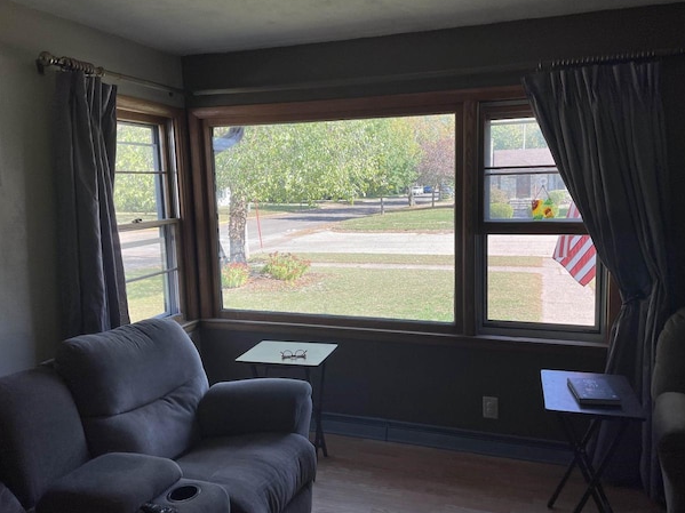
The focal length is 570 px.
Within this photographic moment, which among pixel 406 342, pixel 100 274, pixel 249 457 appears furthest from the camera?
pixel 406 342

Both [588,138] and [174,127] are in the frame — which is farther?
[174,127]

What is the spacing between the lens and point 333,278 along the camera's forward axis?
362cm

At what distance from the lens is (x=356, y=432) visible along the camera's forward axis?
353cm

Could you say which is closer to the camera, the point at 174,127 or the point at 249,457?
the point at 249,457

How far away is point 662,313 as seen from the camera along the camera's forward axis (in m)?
2.74

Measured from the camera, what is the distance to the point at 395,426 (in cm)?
346

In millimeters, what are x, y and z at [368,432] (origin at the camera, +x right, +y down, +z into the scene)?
(162, 1084, 3502)

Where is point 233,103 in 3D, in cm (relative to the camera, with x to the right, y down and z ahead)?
(-68, -95, 355)

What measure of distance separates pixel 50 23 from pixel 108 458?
6.56ft

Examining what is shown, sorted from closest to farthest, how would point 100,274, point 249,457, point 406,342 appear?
1. point 249,457
2. point 100,274
3. point 406,342

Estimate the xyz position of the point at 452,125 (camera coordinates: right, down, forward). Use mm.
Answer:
(618, -741, 3203)

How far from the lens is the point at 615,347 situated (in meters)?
2.85

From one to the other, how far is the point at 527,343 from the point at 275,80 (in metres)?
2.13

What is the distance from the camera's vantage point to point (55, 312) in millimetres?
2749

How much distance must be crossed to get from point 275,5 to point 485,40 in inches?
44.8

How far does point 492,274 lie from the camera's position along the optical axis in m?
3.24

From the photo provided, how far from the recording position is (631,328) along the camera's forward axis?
9.33 ft

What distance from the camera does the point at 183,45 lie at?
11.0 feet

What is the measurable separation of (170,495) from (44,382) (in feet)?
2.29

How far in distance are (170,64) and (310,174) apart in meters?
1.10

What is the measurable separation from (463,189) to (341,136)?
820 millimetres

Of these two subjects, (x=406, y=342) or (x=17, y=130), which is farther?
(x=406, y=342)
